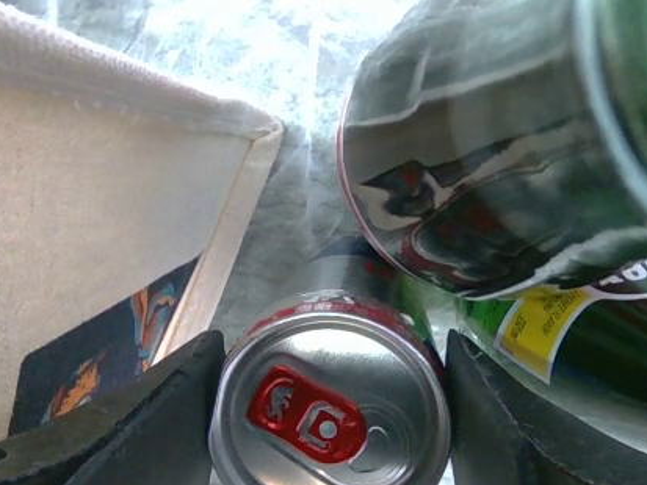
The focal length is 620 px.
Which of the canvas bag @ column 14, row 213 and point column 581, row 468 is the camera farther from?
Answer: the canvas bag @ column 14, row 213
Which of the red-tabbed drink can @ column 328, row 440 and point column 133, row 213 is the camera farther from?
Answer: point column 133, row 213
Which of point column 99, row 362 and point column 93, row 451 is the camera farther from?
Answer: point column 99, row 362
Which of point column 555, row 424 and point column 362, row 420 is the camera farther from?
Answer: point column 362, row 420
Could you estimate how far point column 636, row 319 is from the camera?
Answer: 12.0 cm
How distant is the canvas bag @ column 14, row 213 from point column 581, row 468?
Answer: 8.4 cm
